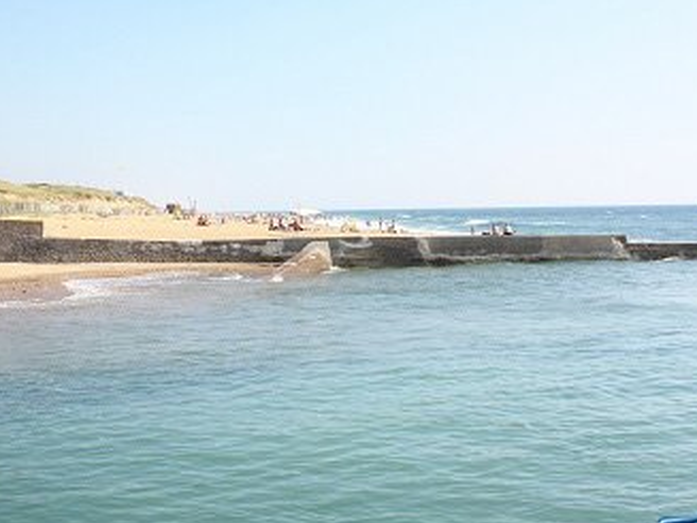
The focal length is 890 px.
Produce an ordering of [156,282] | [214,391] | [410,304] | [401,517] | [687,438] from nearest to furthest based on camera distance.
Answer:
[401,517], [687,438], [214,391], [410,304], [156,282]

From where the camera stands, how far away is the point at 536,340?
18.9 metres

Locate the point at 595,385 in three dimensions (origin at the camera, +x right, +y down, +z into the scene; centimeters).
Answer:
(373, 186, 1385)

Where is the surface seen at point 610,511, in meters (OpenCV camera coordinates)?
(2.29, 2.18, 8.09)

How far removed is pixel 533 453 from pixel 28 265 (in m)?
29.6

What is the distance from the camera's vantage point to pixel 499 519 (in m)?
7.91

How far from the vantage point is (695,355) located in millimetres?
16966

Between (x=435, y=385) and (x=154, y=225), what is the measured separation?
1630 inches

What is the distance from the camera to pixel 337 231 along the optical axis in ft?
181

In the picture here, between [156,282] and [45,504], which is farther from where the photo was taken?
[156,282]

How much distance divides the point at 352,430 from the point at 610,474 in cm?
314

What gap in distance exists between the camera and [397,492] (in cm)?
867

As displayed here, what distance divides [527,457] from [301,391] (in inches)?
174

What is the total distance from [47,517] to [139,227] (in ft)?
141

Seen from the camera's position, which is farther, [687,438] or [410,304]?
[410,304]

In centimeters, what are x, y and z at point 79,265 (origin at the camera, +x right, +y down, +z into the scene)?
(-1102, 18, 3630)

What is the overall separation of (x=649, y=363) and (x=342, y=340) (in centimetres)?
611

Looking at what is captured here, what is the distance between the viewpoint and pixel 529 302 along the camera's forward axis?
27.1 m

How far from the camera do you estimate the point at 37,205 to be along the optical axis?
188 feet

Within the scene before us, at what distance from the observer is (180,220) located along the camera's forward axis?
60425mm

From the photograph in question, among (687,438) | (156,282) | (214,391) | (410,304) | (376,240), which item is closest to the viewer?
(687,438)

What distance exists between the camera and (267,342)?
726 inches

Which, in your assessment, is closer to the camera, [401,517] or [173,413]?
[401,517]
